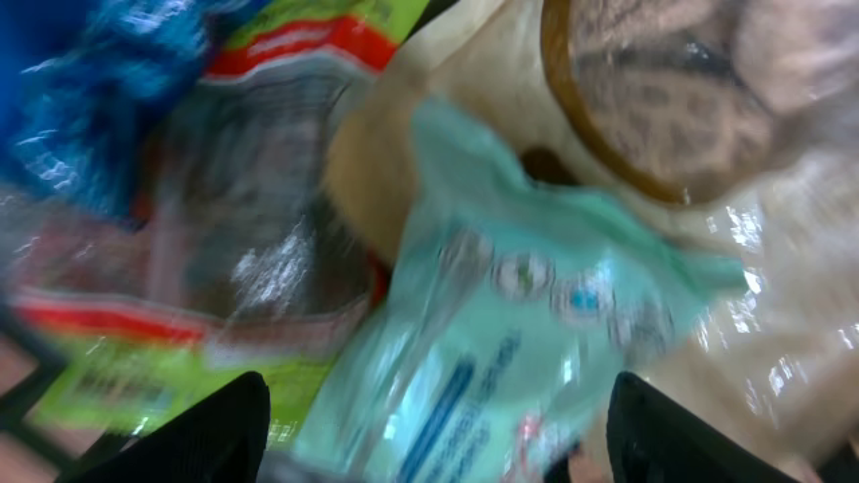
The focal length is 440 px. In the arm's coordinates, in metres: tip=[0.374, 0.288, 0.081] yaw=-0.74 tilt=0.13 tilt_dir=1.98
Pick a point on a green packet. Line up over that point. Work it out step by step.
Green packet: at (546, 295)
Where the gripper would land: (434, 355)
Gap right in the picture ≈ 0.025 m
Gap up in the picture ≈ 0.019 m
Picture right, in the arm's axes = (cos(yaw), sin(yaw)) = (cos(-0.74), sin(-0.74)) = (0.738, -0.674)
Picture up, in the arm's axes = (-sin(yaw), cos(yaw)) = (0.674, 0.738)
Move = gap right * picture right + gap up * picture up = 0.025 * (0.738, -0.674) + 0.019 * (0.674, 0.738) = (0.031, -0.003) m
New position = tip + move = (0.374, 0.288) + (0.031, -0.003) = (0.405, 0.285) m
Length of the move = sqrt(0.031^2 + (-0.003)^2) = 0.031 m
Lined up before the move (within 0.02 m)? 0.031 >= 0.02, so no
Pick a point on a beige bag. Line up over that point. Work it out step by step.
Beige bag: at (761, 374)
Where the gripper would land: (434, 355)
Gap right in the picture ≈ 0.084 m
Gap up in the picture ≈ -0.006 m
Picture right, in the arm's axes = (cos(yaw), sin(yaw)) = (cos(-0.74), sin(-0.74)) = (0.738, -0.674)
Picture up, in the arm's axes = (-sin(yaw), cos(yaw)) = (0.674, 0.738)
Move = gap right * picture right + gap up * picture up = 0.084 * (0.738, -0.674) + (-0.006) * (0.674, 0.738) = (0.058, -0.061) m
New position = tip + move = (0.374, 0.288) + (0.058, -0.061) = (0.432, 0.227) m
Length of the move = sqrt(0.058^2 + (-0.061)^2) = 0.084 m
Lined up before the move (within 0.02 m)? 0.084 >= 0.02, so no
